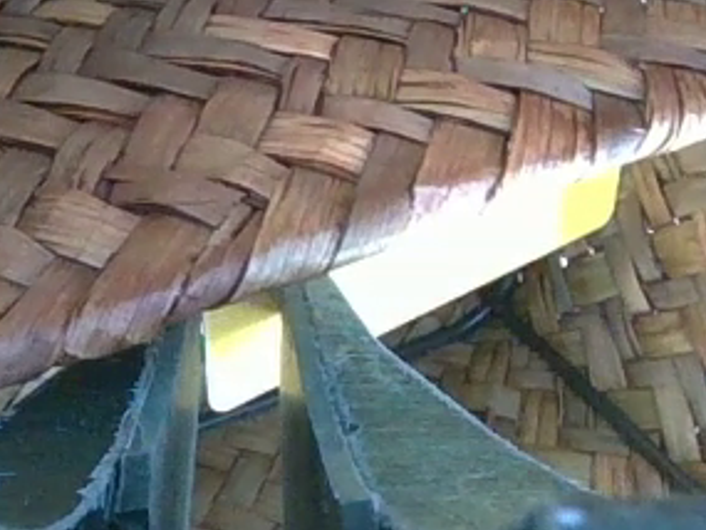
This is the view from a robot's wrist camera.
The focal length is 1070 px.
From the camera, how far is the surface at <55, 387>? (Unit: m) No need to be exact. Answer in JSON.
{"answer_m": 0.10}
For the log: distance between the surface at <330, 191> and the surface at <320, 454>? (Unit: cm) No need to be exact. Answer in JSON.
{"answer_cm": 5}
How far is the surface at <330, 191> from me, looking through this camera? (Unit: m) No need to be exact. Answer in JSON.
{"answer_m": 0.13}
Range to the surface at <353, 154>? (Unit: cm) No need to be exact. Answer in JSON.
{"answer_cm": 13}
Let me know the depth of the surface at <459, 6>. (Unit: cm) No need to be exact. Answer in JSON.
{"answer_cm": 16}
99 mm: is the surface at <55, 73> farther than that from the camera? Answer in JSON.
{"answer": true}
